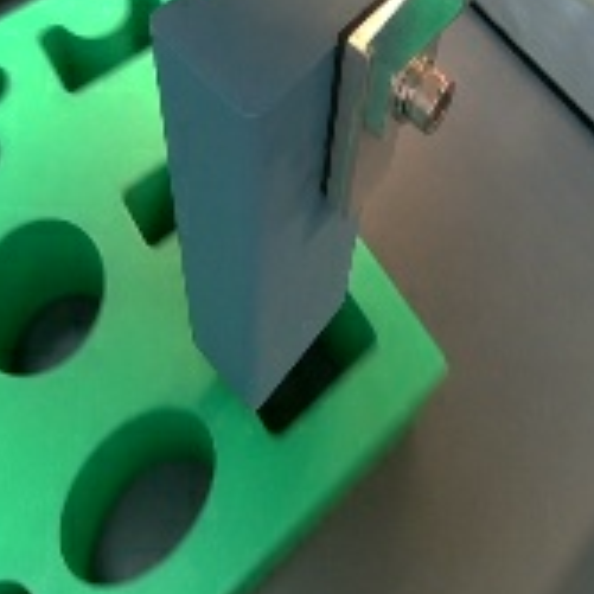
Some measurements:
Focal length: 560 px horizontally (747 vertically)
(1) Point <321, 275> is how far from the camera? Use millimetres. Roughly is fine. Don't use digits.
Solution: One hundred seventy-one millimetres
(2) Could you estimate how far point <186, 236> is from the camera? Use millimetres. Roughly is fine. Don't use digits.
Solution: One hundred fifty-three millimetres
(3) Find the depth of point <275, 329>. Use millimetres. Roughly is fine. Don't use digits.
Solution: One hundred sixty-five millimetres
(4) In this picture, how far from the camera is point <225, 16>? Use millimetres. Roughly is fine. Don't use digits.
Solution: One hundred sixteen millimetres
